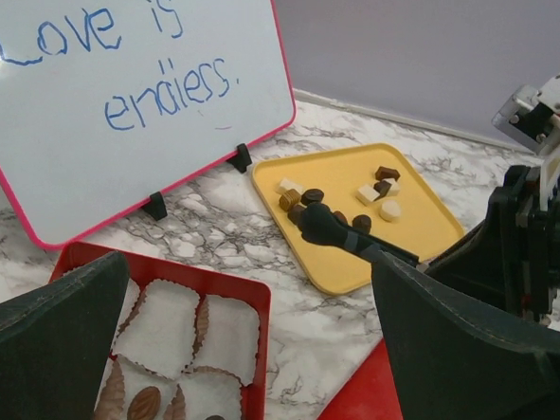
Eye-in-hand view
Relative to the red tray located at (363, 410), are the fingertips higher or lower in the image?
higher
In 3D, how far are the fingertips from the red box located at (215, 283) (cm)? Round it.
about 28 centimeters
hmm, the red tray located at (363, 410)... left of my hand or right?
right
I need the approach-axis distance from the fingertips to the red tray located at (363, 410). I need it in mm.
about 31 millimeters
